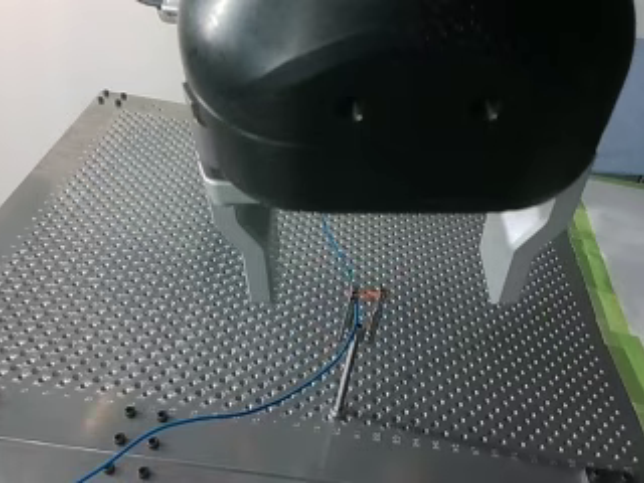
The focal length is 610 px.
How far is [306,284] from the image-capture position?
0.77 metres

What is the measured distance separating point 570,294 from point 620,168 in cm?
44.9

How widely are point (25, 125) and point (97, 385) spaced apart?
130.8 cm

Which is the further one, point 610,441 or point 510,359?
point 510,359

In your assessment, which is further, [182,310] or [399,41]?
[182,310]

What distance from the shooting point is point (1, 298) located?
67.6 centimetres

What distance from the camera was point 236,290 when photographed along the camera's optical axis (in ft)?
2.42

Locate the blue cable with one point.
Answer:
(256, 409)

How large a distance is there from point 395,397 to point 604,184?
70.0cm

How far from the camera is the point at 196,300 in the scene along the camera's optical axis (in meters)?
0.71

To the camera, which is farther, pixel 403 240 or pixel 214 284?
pixel 403 240

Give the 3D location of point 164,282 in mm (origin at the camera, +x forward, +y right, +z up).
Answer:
(733, -188, -49)

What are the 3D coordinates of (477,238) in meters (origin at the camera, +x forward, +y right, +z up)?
(0.905, 0.232, 0.004)

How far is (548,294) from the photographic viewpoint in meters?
0.82

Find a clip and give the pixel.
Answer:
(367, 296)

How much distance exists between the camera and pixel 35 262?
729mm

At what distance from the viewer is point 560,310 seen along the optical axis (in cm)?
79.5

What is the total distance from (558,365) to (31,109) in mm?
1487

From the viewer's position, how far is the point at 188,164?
0.96 m
